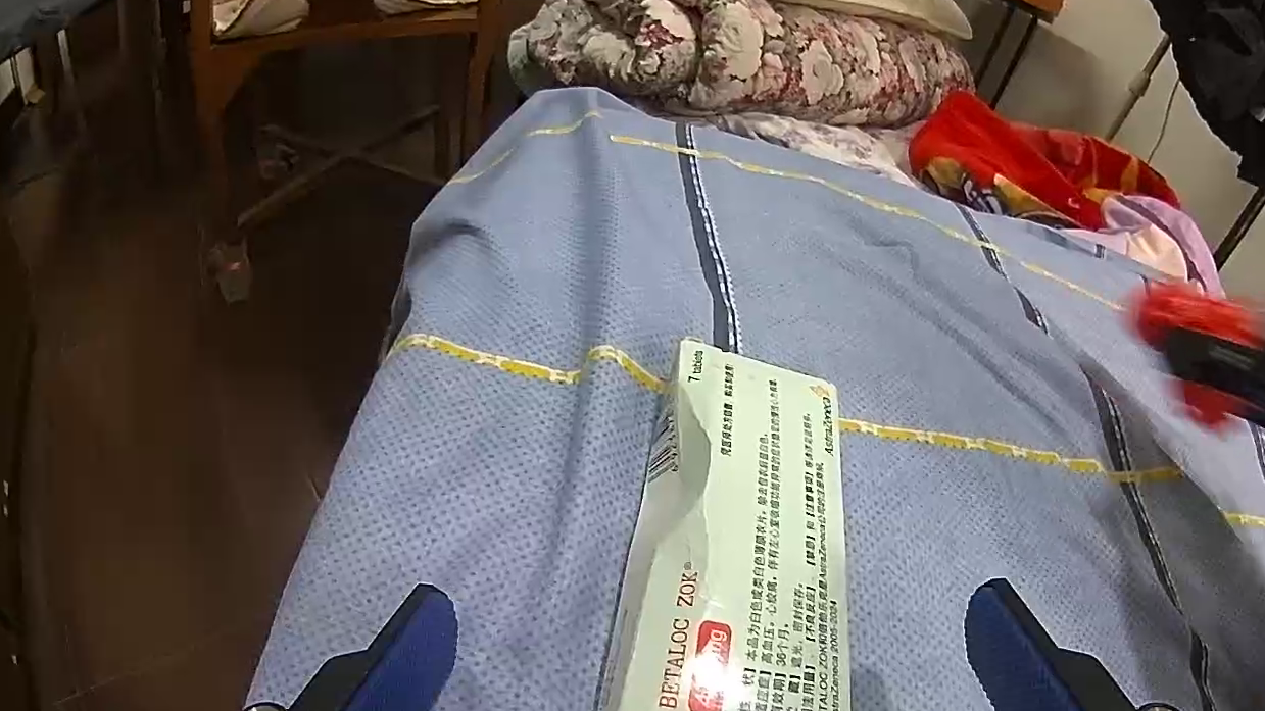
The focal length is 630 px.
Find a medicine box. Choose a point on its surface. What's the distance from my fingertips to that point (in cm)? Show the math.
Where the fingertips would meet: pixel (711, 576), depth ≈ 13.1 cm
Medicine box: pixel (737, 577), depth ≈ 11.9 cm
Ahead = object depth - fingertip depth = 11.9 - 13.1 = -1.2 cm
Right of the fingertips ≈ 0.5 cm
Down from the fingertips ≈ -0.3 cm
Straight-line distance = √(ahead² + right² + down²) = √((-1.2)² + 0.5² + (-0.3)²) = 1.3 cm
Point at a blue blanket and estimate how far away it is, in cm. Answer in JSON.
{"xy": [528, 475], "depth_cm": 14.6}
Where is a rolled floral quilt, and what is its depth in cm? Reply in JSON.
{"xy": [712, 27], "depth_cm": 69.8}
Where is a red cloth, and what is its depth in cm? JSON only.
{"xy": [1018, 159], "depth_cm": 86.1}
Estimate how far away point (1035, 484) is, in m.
0.190
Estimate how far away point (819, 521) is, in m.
0.136
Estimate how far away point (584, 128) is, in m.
0.267
